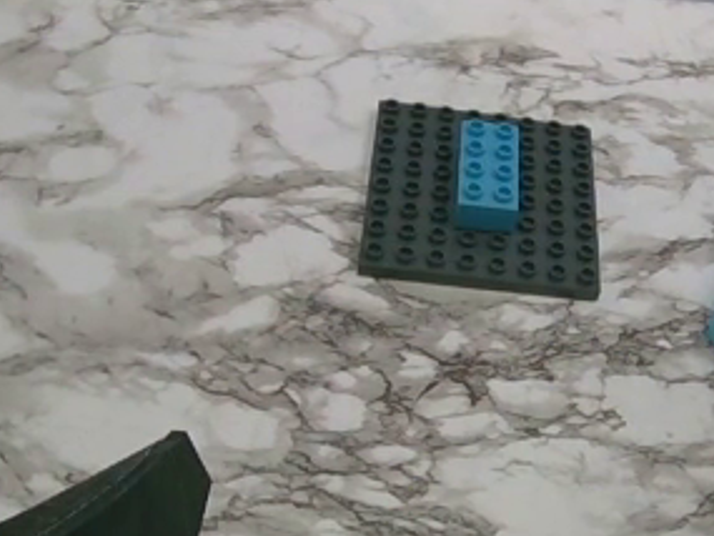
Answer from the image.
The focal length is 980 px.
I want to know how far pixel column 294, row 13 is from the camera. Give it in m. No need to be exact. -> 0.66 meters
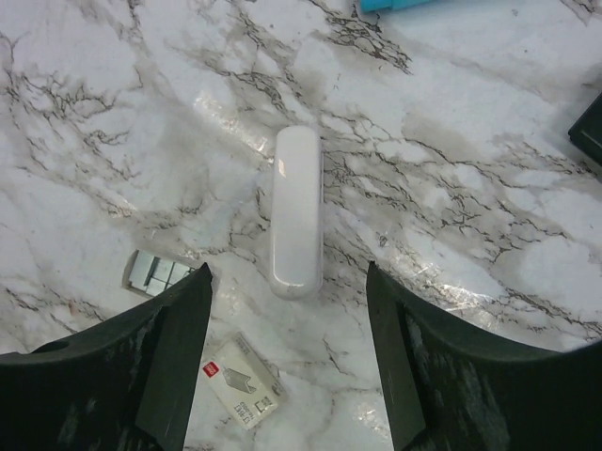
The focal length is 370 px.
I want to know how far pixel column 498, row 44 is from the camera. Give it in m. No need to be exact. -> 0.25 meters
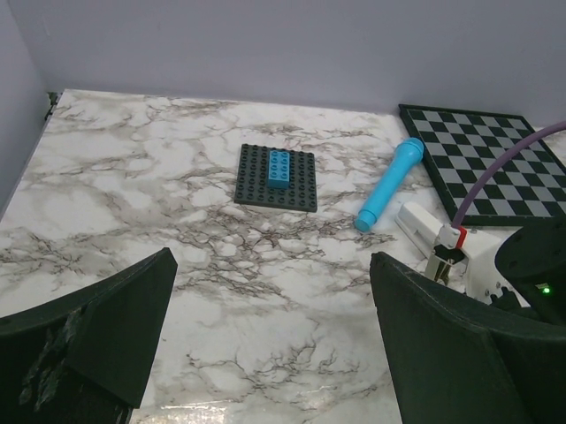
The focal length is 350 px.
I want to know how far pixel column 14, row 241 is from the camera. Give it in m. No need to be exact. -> 0.43 meters
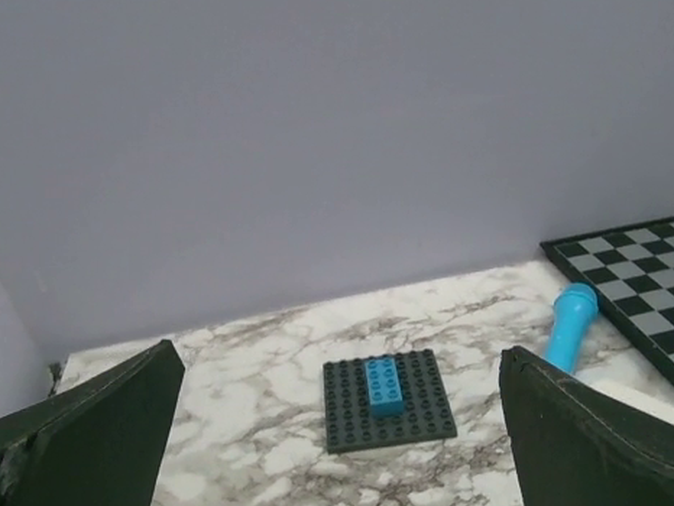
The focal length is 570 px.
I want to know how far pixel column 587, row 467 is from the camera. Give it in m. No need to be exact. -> 0.09 meters
